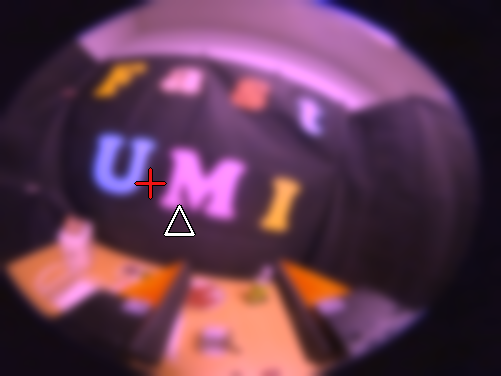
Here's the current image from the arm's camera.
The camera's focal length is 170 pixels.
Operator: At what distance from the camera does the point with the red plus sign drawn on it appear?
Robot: about 681 mm
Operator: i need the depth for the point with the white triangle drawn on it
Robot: about 716 mm
